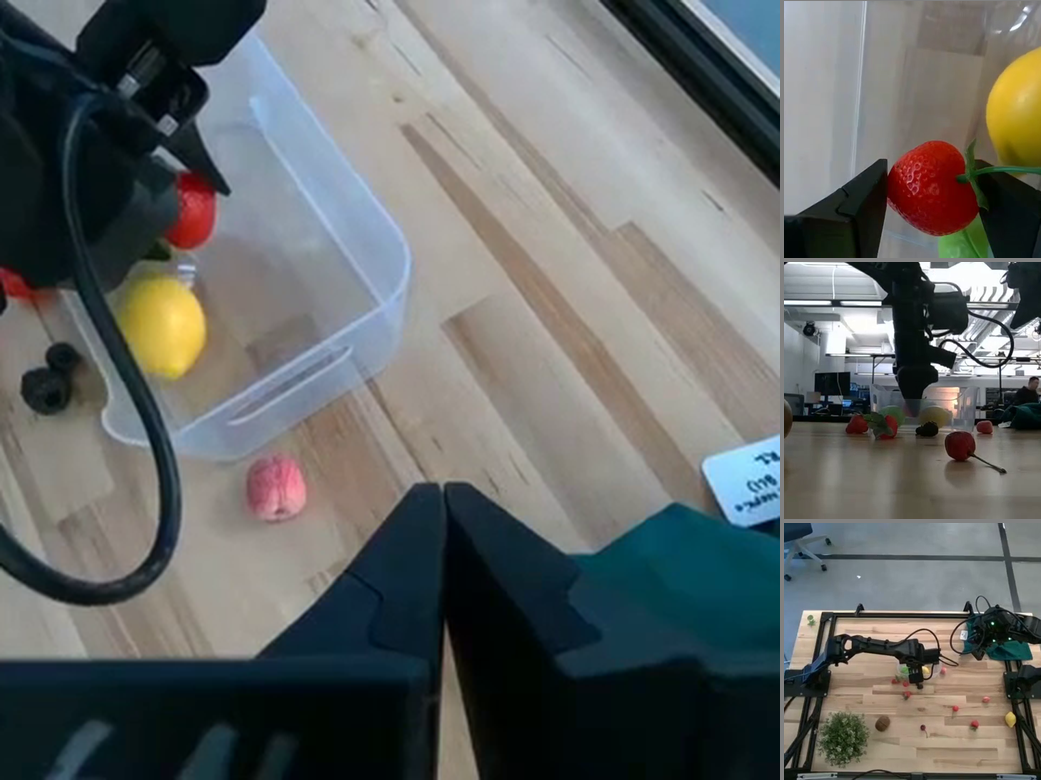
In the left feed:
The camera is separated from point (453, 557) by 8.7 cm.
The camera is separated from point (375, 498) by 33.8 cm.
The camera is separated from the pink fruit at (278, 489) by 32.9 cm.
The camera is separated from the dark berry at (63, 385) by 36.0 cm.
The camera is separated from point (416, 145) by 40.1 cm.
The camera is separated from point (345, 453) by 34.6 cm.
